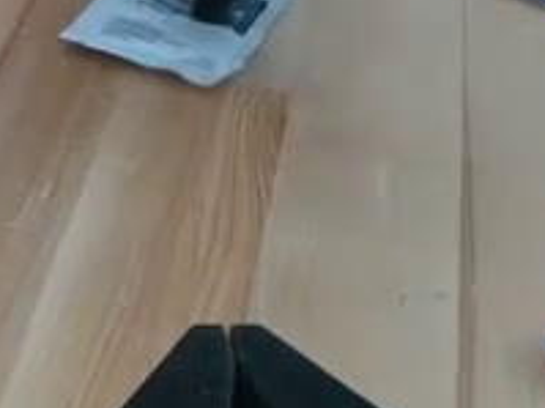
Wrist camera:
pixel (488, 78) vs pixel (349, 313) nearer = Pixel (349, 313).
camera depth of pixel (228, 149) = 224 millimetres.
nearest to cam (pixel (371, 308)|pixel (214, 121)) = Pixel (371, 308).
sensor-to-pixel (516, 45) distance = 265 millimetres.
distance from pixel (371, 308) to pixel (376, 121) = 59 millimetres.
